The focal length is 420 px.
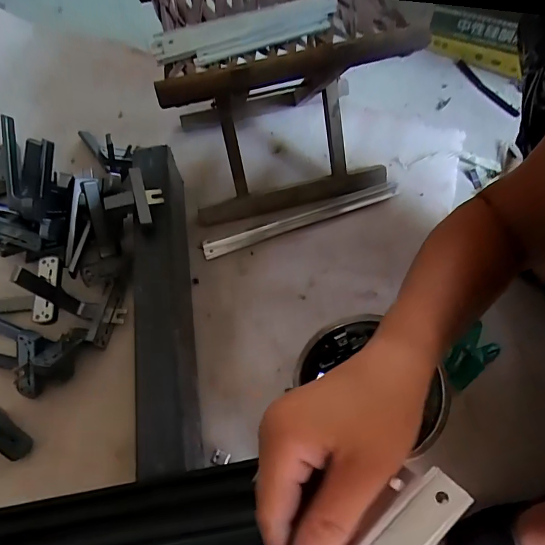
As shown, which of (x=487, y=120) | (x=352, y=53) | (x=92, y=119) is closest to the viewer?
(x=352, y=53)

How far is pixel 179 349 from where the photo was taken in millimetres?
549

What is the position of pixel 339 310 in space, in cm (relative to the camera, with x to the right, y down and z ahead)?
(9.8, 5.6, 61.9)

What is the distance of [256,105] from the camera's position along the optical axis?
740mm

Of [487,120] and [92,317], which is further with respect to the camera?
[487,120]

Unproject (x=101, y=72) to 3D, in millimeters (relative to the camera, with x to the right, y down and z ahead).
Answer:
(-293, -343, 729)

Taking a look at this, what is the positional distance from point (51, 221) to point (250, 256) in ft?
0.992

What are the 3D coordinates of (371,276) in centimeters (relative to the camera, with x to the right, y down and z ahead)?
(14.7, 0.6, 63.2)

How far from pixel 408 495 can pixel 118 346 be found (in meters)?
0.489

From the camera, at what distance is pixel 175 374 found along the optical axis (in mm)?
544

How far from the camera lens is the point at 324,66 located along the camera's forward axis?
48.4cm

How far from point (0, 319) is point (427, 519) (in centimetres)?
65.6

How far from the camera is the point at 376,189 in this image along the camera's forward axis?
698 mm

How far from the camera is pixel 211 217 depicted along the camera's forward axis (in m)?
0.696

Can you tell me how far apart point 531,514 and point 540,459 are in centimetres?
12.5

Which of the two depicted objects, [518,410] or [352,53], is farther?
[518,410]

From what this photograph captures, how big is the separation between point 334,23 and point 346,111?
25.5 centimetres

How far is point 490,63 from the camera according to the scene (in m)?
0.801

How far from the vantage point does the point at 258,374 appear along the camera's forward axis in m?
0.595

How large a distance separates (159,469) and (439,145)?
2.185 ft

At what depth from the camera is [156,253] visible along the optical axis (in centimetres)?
63.0

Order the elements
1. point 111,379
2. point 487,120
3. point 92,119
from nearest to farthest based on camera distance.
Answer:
point 111,379 → point 487,120 → point 92,119

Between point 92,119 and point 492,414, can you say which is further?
point 92,119
